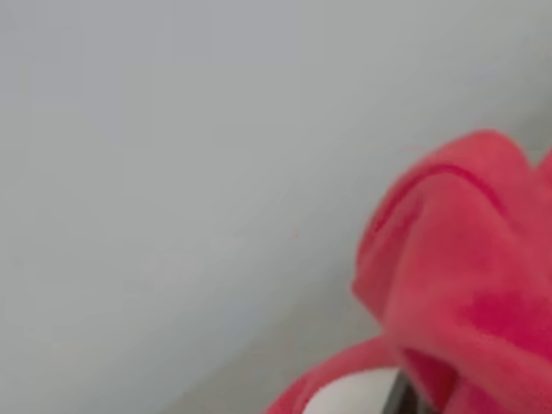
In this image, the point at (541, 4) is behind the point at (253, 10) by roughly 0.10 m.
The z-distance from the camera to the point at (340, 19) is 0.50 m.
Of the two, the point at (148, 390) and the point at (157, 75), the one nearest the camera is the point at (157, 75).
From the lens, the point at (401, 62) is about 0.54 m away.
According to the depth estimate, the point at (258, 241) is 0.56 m from the camera.
